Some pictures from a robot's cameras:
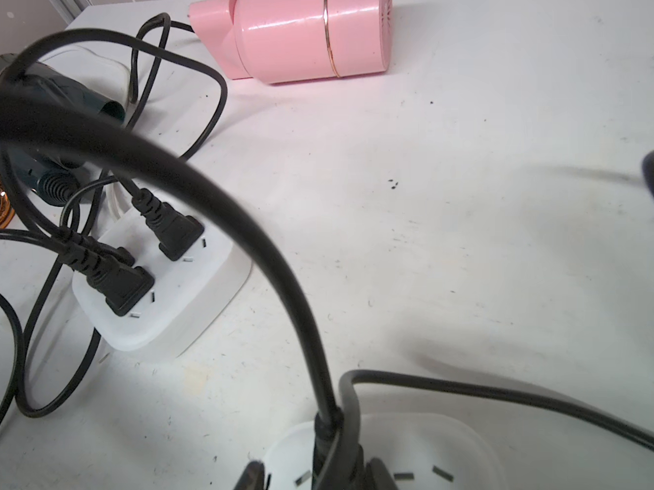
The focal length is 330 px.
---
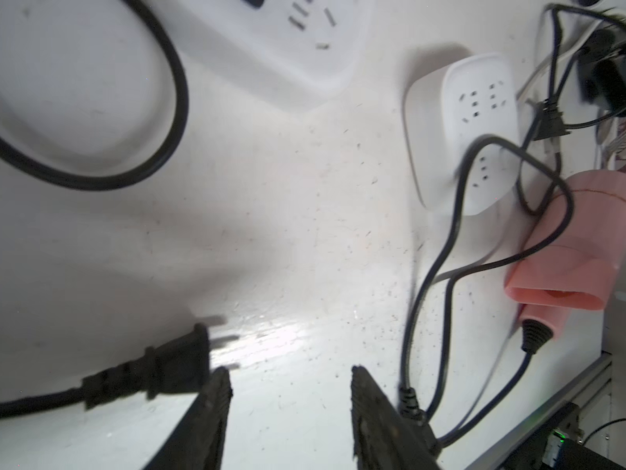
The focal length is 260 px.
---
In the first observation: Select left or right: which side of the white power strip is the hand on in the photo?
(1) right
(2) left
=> 1
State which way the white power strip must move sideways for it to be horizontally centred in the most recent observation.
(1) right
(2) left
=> 2
